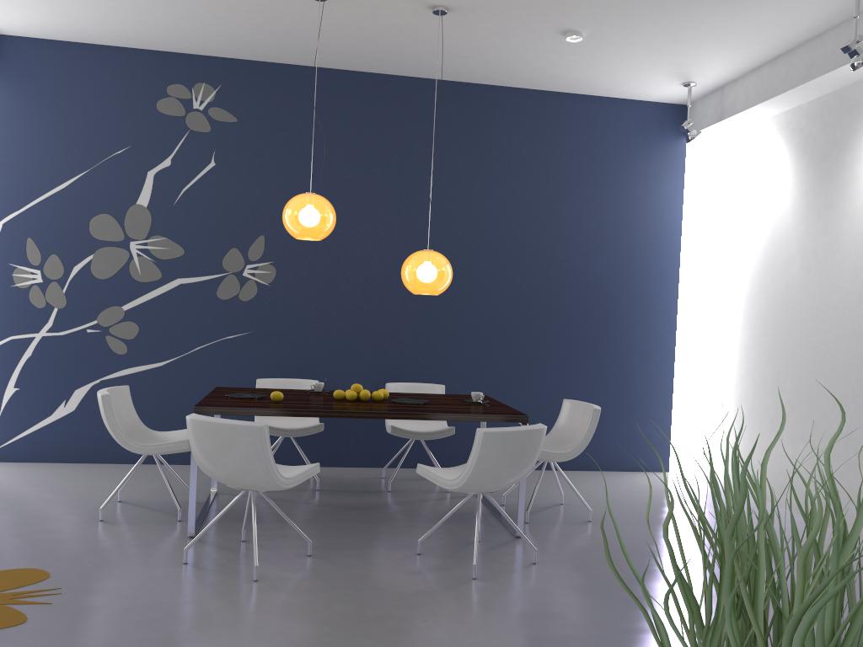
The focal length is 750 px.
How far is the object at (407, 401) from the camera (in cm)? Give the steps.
Edge pixels: (392, 400), (426, 403)
True span ~ 23.6 cm
Span in the image = sqrt((426 - 392)**2 + (403 - 400)**2) = 34 px
Depth = focal length * true span / span in the image = 750 * 23.6 / 34 = 520.6 cm
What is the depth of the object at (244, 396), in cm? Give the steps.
Edge pixels: (226, 395), (265, 396)
True span ~ 26.0 cm
Span in the image = sqrt((265 - 226)**2 + (396 - 395)**2) = 39 px
Depth = focal length * true span / span in the image = 750 * 26.0 / 39 = 500.0 cm
